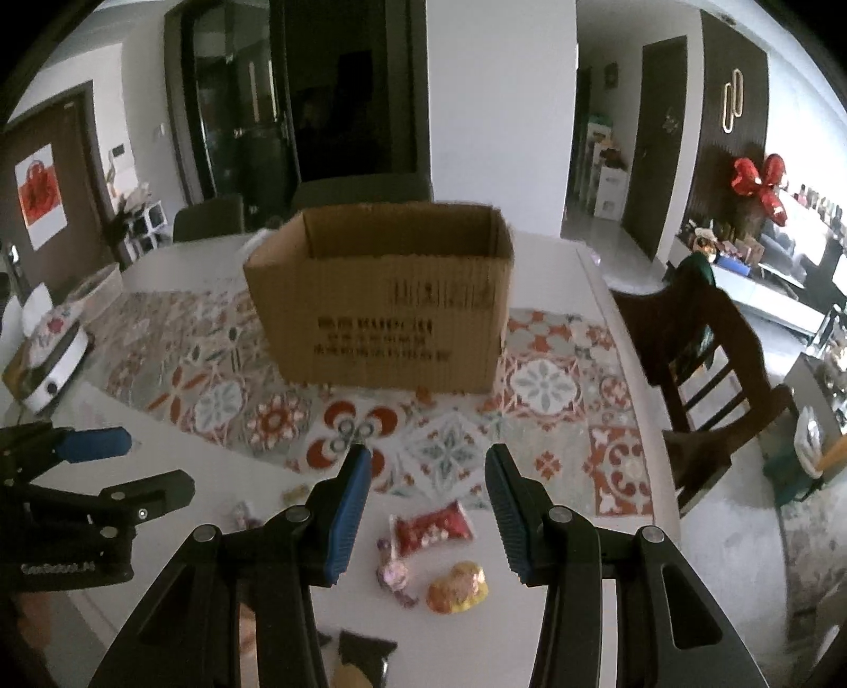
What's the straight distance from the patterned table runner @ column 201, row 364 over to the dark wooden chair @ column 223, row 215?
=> Around 64.9 cm.
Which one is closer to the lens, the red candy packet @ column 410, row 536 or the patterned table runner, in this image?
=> The closer one is the red candy packet.
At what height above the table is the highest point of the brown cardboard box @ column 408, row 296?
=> Its top is 14.9 cm up.
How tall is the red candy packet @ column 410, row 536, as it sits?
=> It's 1.9 cm tall.
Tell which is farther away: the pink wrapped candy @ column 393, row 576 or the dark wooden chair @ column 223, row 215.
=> The dark wooden chair is more distant.
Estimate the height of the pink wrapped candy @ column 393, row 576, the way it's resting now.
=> It's 1.6 cm tall.
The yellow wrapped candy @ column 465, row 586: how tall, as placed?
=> It stands 1.7 cm high.
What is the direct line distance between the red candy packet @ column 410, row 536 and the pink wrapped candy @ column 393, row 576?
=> About 3.3 cm, straight-line.
